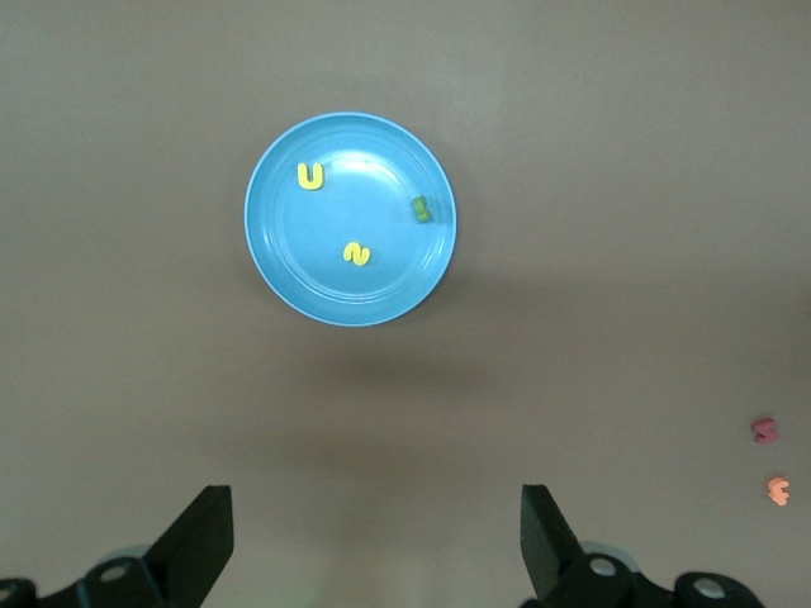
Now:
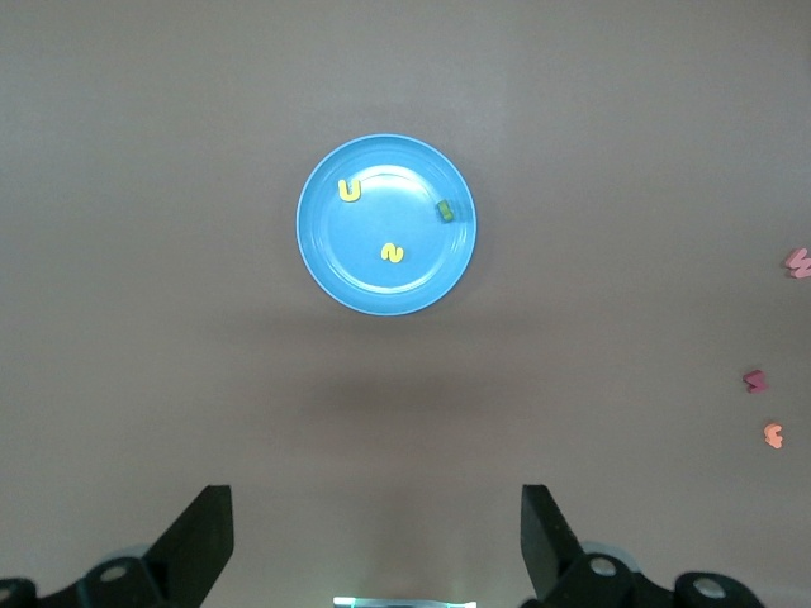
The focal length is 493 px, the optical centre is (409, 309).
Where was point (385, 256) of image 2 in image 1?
[348, 257]
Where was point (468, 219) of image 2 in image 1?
[447, 221]
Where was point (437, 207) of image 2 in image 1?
[412, 203]
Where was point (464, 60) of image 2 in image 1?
[457, 27]
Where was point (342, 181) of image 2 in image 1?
[302, 165]
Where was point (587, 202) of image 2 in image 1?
[590, 210]
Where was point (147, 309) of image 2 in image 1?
[74, 296]
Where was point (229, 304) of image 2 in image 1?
[168, 298]
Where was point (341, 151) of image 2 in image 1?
[301, 129]
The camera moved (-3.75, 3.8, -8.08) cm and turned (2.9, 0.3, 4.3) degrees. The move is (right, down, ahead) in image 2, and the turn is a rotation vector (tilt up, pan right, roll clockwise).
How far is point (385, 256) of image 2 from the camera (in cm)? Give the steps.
Match in image 1: (348, 257)
Lens distortion: small
Corrected for the turn = (348, 257) rotated by (-2.9, -0.3, -4.3) degrees = (343, 287)
Shift in x = 343 - 385 = -42 px
Pixels from centre = 343 - 409 = -66 px
Depth = (focal length * move right - pixels from centre * move ahead) / shift = (493 * (-3.75) - (-66) * (-8.08)) / (-42) = (-1848.75 - 533.28) / (-42) = -2382.03 / (-42) = 56.7 cm
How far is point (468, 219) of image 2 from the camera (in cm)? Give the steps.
Match in image 1: (447, 221)
Lens distortion: small
Corrected for the turn = (447, 221) rotated by (-2.9, -0.3, -4.3) degrees = (438, 244)
Shift in x = 438 - 468 = -30 px
Pixels from centre = 438 - 409 = 29 px
Depth = (focal length * move right - pixels from centre * move ahead) / shift = (493 * (-3.75) - 29 * (-8.08)) / (-30) = (-1848.75 - (-234.32)) / (-30) = -1614.43 / (-30) = 53.8 cm
